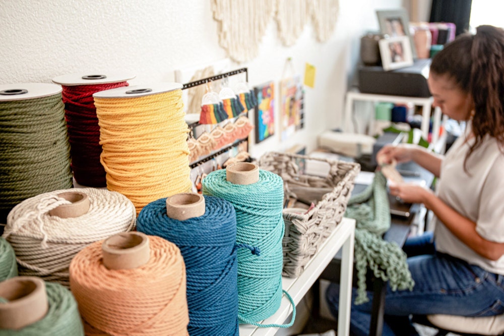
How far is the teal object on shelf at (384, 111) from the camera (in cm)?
272.1
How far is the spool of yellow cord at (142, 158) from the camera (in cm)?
71.3
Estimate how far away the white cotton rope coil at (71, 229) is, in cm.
57.9
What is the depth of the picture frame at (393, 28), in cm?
247.5
